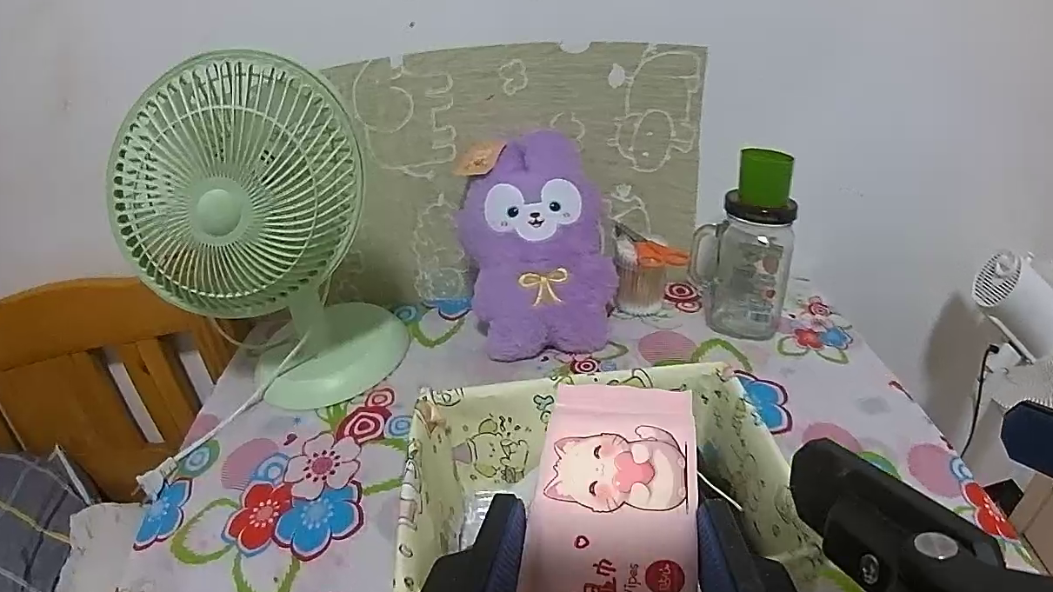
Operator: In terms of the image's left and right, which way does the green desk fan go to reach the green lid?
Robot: right
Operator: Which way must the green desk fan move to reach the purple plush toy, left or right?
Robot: right
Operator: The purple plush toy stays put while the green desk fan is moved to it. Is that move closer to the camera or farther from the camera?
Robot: farther
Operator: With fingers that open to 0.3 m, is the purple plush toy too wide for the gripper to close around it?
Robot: nope
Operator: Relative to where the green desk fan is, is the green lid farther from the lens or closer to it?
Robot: farther
